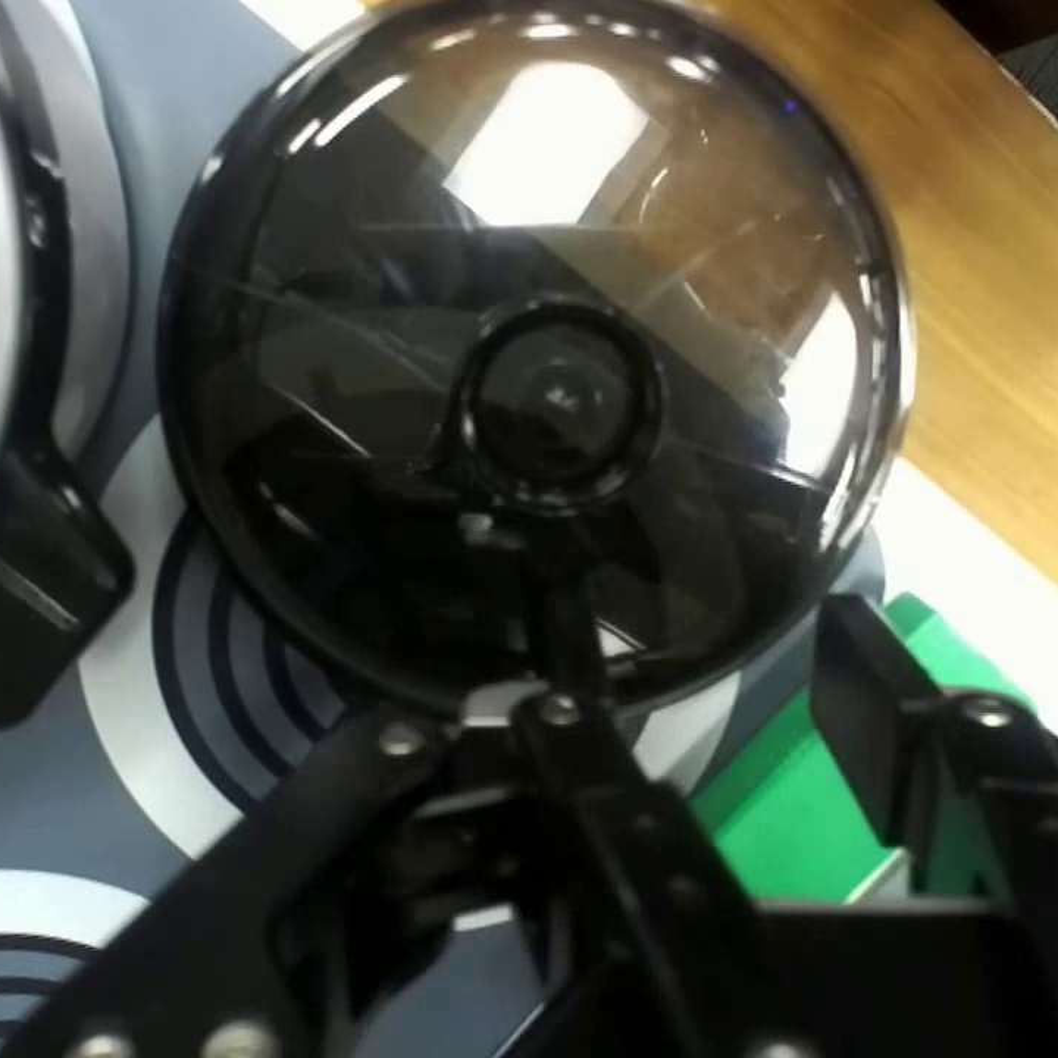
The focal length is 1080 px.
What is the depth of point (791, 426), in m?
0.178
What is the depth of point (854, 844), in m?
0.190
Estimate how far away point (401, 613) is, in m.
0.178
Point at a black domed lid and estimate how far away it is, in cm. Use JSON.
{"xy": [537, 350], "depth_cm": 16.7}
